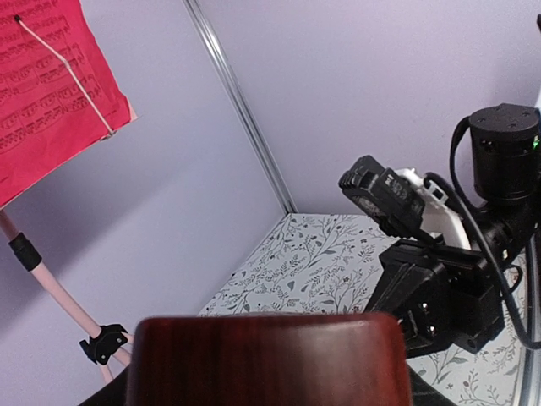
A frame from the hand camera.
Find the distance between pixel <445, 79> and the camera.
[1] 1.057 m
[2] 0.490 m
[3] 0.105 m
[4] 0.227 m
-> [2] 0.490 m
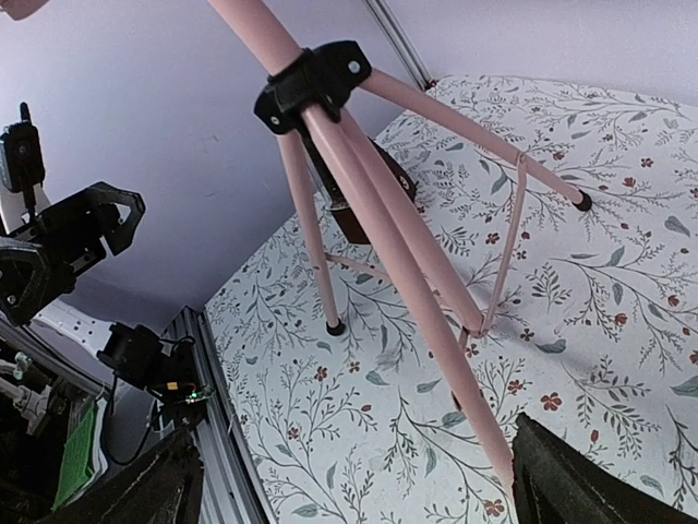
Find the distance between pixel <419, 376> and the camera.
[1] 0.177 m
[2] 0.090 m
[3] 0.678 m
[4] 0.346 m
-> [4] 0.346 m
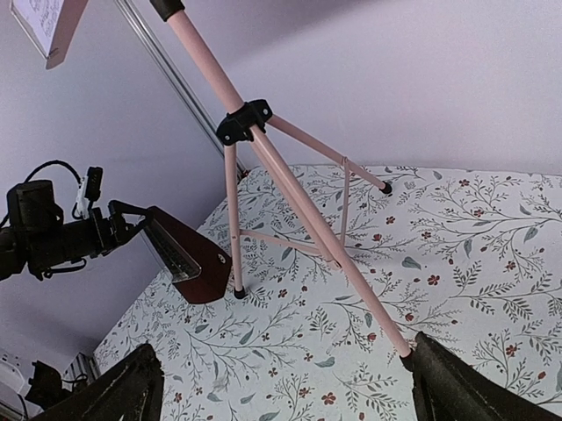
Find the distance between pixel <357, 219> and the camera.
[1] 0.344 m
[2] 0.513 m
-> [2] 0.513 m
